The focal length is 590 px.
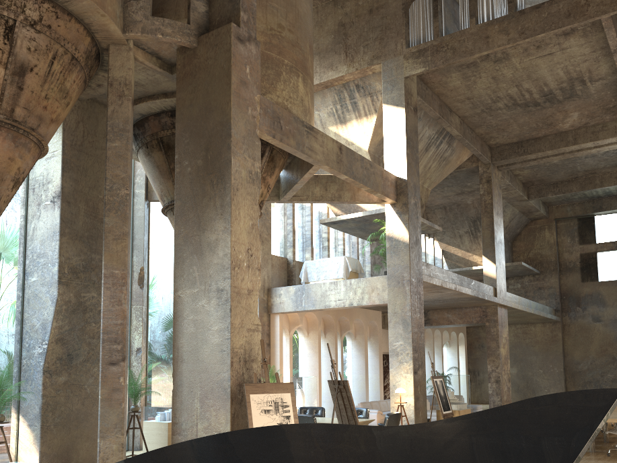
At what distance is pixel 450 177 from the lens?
22451 mm

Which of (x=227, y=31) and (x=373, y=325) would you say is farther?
(x=373, y=325)

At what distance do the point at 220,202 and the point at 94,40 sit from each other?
2963mm

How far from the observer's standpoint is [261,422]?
23.5 ft

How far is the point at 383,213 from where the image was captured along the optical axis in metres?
17.1

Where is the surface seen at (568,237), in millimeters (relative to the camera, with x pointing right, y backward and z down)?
(12295, -27910, 305)

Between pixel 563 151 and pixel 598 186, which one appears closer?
pixel 563 151

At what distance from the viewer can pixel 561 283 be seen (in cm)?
2764

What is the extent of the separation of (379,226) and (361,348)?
4.51 m

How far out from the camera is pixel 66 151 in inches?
401

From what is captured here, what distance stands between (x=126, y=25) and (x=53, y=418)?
612cm

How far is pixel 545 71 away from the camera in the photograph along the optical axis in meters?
15.9

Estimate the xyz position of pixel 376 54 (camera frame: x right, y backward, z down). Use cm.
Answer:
(172, -1559, -443)

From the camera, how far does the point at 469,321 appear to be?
66.2 ft

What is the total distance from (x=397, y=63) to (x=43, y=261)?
959 cm

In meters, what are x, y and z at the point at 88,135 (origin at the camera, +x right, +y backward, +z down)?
(-3.79, -10.60, -1.63)

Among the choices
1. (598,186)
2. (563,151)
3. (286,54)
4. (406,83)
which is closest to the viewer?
(286,54)

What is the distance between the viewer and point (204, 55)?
8832mm

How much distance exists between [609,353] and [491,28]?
1817 cm

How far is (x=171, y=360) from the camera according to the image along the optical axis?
176 feet

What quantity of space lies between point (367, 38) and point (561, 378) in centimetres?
1873

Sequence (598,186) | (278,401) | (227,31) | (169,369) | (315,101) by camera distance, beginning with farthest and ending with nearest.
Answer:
1. (169,369)
2. (598,186)
3. (315,101)
4. (227,31)
5. (278,401)
